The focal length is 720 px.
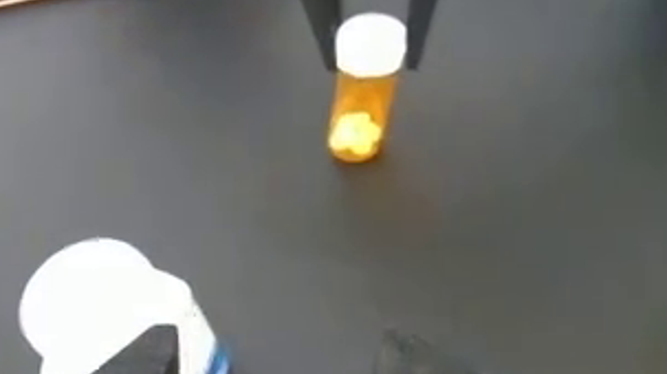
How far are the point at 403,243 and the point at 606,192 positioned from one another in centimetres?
8.0

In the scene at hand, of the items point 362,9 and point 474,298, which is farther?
point 362,9

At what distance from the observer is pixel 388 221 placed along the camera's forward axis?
0.30 m

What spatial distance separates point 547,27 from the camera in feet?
1.18

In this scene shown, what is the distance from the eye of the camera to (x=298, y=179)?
32.3 cm

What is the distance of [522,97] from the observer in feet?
1.10

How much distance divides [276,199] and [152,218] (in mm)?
57

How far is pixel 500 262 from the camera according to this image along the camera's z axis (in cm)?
28.6

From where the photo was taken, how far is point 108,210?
32.5 cm

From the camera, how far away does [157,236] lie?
0.31 m

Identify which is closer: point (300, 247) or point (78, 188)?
point (300, 247)

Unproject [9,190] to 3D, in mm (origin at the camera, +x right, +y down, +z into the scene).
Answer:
(-163, 1, 341)

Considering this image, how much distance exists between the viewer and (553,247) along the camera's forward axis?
0.29 meters

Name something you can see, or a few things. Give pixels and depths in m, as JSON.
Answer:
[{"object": "upright orange bottle", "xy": [357, 102], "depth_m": 0.301}, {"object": "white bottle", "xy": [106, 317], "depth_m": 0.198}]

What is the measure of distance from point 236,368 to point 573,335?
4.79 inches

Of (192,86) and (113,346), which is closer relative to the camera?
(113,346)

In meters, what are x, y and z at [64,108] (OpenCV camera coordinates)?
(-0.145, -0.043, 0.372)

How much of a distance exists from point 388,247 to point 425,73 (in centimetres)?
9.8
